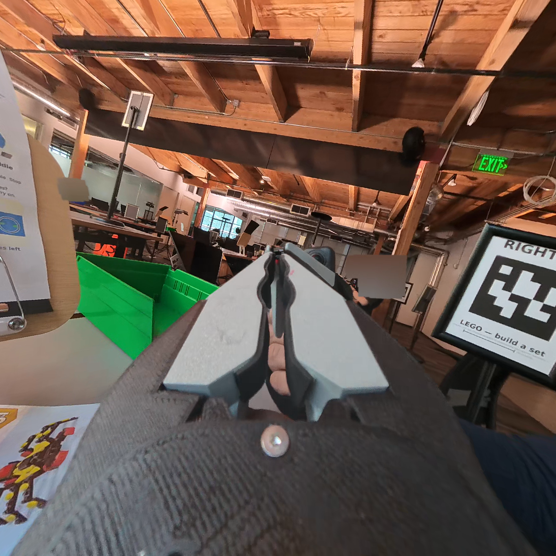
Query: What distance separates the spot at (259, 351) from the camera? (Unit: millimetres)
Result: 74
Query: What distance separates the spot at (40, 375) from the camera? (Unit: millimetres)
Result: 262
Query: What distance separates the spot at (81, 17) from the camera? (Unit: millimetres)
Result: 3145
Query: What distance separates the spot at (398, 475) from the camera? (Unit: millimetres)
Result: 45
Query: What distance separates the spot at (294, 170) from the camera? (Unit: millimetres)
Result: 4203
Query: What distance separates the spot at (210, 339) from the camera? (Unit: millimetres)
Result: 78
